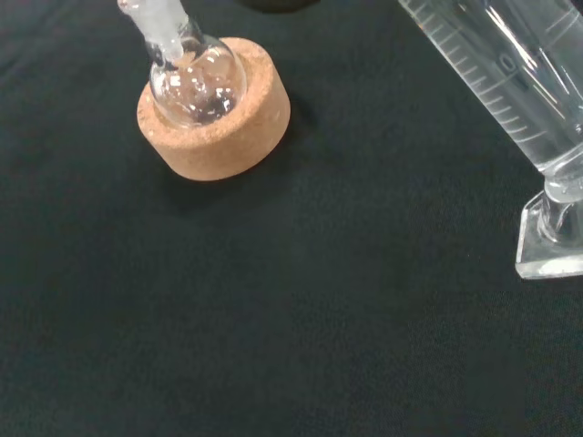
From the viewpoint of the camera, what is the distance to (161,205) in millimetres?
303

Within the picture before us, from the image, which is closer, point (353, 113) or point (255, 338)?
point (255, 338)

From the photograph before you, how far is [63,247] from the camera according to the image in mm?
310

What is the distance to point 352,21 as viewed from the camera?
13.23 inches

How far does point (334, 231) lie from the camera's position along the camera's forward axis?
0.850 feet

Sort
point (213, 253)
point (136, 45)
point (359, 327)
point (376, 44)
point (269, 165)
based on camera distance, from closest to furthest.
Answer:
point (359, 327)
point (213, 253)
point (269, 165)
point (376, 44)
point (136, 45)

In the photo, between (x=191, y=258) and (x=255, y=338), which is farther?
(x=191, y=258)

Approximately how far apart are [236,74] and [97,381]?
0.164 m

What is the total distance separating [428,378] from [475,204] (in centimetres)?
7.9

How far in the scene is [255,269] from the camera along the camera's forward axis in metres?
0.261

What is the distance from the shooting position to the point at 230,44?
311 millimetres

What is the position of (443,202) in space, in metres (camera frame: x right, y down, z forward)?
(0.067, -0.008, 0.249)

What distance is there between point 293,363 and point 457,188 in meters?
0.106

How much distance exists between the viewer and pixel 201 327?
0.254m

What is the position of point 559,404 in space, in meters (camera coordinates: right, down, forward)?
(0.091, 0.064, 0.193)

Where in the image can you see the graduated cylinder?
[511, 90]

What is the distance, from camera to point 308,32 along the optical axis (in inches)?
13.53

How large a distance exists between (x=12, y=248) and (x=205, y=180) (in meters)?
0.121
